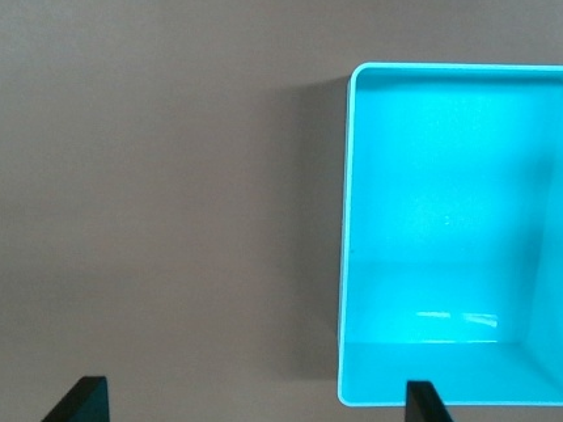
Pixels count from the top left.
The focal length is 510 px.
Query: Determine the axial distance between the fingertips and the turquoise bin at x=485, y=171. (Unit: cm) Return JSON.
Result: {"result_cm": 37}
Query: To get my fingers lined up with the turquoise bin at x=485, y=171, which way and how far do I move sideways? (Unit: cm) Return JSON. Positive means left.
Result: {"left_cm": -21}
